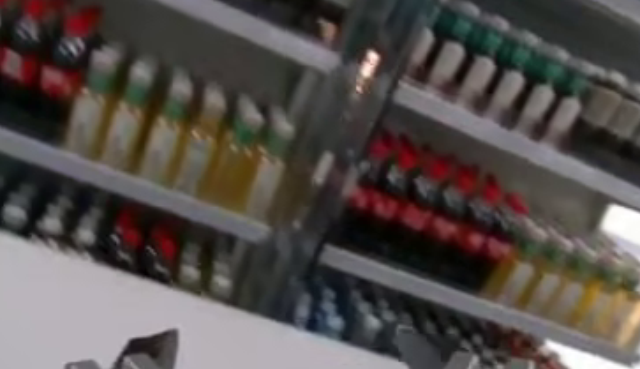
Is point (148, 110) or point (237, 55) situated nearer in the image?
point (148, 110)

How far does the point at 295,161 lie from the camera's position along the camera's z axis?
3.732ft

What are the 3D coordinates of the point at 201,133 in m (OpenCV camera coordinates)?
(-0.227, -0.096, 1.094)

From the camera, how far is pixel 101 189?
1246mm

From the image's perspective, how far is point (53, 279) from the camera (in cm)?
49.9

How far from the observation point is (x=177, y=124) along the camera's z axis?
108.0 cm

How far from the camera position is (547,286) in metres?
1.36

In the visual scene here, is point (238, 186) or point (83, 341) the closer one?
point (83, 341)

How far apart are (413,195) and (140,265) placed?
1.903 feet

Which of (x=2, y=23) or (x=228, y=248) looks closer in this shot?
(x=2, y=23)

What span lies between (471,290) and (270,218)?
500mm

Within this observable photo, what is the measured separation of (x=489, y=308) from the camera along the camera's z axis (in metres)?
1.32

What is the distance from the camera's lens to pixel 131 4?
1.29 metres

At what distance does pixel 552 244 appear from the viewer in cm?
135.1

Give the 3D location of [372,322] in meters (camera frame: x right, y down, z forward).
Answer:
(0.111, 0.300, 1.278)

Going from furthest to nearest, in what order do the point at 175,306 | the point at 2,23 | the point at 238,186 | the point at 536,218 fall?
the point at 536,218, the point at 238,186, the point at 2,23, the point at 175,306

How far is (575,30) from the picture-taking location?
5.064ft

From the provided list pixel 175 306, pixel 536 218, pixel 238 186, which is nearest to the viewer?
pixel 175 306

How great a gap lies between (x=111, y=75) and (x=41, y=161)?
203 millimetres

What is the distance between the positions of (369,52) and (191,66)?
51.4cm

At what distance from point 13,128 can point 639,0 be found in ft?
4.12

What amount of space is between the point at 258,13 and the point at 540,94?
609mm

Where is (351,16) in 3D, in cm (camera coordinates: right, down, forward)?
(5.6, -31.4, 111.9)
